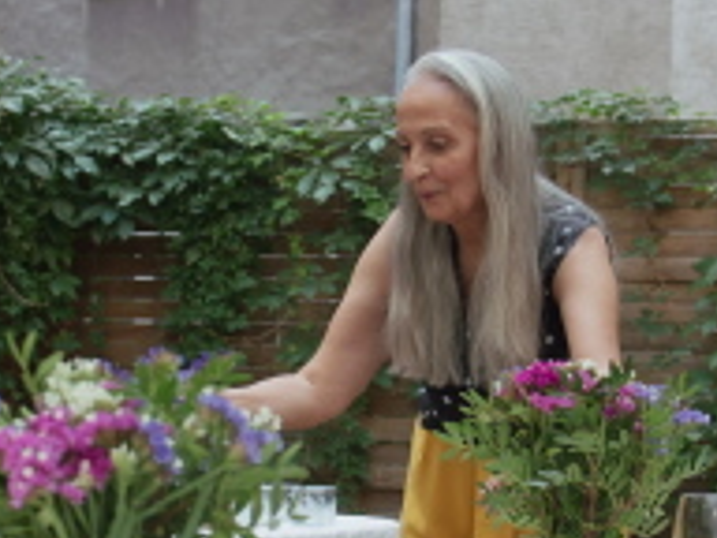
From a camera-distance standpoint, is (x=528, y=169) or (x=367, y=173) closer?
(x=528, y=169)

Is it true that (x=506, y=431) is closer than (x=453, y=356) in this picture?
Yes

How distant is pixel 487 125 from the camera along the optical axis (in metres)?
3.03

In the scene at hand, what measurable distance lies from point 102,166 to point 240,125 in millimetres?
512

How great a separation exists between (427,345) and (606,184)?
325cm

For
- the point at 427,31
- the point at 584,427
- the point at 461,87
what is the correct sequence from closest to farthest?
the point at 584,427, the point at 461,87, the point at 427,31

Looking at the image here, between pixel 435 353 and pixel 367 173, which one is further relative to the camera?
pixel 367 173

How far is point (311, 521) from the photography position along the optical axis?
5557mm

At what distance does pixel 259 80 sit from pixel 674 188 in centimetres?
751

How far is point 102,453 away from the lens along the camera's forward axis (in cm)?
136

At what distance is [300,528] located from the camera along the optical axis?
17.9 ft

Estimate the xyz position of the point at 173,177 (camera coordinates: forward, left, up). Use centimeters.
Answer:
(677, 62, 31)

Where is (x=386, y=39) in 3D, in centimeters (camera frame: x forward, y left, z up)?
(1294, -18, 146)

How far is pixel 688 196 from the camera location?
20.4 feet

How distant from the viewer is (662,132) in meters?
6.23

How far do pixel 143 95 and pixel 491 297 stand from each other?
35.4 ft

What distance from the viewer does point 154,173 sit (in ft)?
22.3

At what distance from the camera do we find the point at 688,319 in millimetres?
6173

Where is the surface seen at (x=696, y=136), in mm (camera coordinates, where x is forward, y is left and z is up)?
(6195, -1033, 403)

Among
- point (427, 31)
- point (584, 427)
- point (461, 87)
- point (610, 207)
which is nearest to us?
point (584, 427)

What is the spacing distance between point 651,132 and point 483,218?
10.6 feet

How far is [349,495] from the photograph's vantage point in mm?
6581

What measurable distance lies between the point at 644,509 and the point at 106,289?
493cm
